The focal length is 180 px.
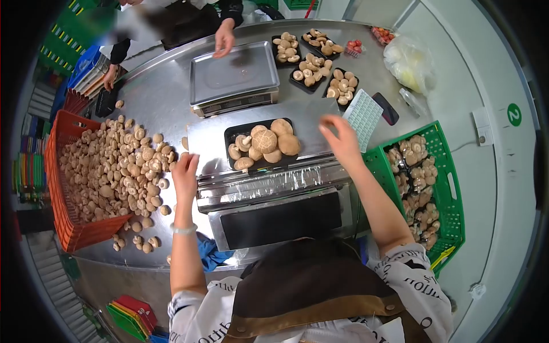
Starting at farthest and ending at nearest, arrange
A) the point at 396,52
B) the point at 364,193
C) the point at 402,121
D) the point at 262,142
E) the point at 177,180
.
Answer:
the point at 402,121 → the point at 396,52 → the point at 262,142 → the point at 364,193 → the point at 177,180

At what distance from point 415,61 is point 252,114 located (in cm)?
68.5

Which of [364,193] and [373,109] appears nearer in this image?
[364,193]

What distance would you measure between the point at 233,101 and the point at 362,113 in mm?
500

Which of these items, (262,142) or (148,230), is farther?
(148,230)

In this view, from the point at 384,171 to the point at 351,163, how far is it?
0.697ft

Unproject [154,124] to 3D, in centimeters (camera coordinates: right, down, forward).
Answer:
(-54.3, -19.9, 60.5)

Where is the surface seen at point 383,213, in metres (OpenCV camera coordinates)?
(0.234, 0.095, 0.337)

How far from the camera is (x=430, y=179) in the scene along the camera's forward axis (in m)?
0.484

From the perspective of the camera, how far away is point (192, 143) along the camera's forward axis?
0.465 meters

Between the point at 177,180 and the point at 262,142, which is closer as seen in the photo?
the point at 177,180

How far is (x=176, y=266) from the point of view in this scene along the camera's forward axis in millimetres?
294

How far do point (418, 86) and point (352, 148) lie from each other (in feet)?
1.756

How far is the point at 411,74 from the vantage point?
0.488 metres

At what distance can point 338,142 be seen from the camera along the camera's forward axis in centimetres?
35.7

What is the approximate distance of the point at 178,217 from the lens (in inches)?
12.51

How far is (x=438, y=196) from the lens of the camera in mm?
492

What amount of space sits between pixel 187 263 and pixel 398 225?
0.466 metres

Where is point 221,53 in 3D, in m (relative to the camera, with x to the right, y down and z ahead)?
(-0.179, -0.363, 0.434)

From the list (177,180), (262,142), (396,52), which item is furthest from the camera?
(396,52)

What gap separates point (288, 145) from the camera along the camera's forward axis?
424 millimetres

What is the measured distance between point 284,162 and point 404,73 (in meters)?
0.658

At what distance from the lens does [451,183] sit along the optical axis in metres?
0.408
